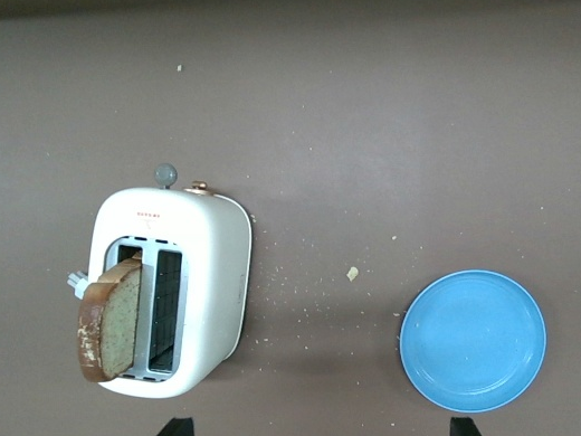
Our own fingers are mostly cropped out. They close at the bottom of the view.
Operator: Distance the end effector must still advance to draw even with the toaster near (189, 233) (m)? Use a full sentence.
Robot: For the fingertips to be even with the toaster near (189, 233), the arm must advance 0.280 meters.
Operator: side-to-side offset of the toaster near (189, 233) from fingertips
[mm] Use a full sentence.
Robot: The lateral move that lines the hand up with the toaster near (189, 233) is 154 millimeters left.
